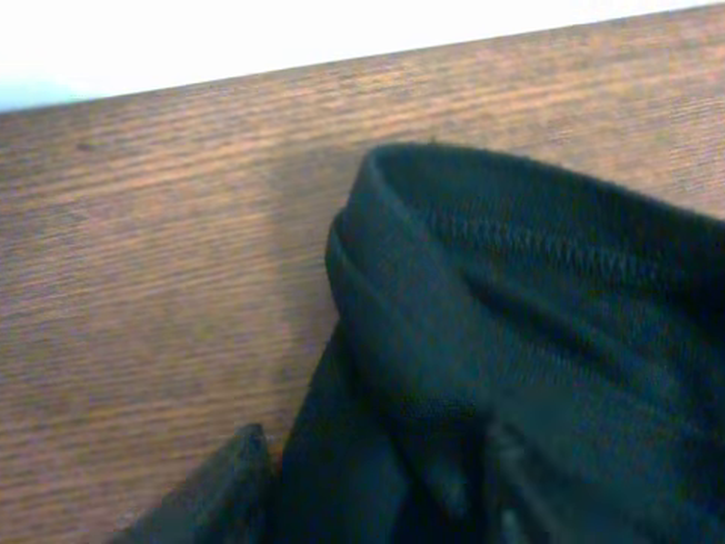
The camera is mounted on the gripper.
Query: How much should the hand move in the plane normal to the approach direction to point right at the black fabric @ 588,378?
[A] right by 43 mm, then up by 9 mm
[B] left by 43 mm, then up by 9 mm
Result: [A] right by 43 mm, then up by 9 mm
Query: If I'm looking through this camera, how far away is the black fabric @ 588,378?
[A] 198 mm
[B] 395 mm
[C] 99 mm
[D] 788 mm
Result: [C] 99 mm
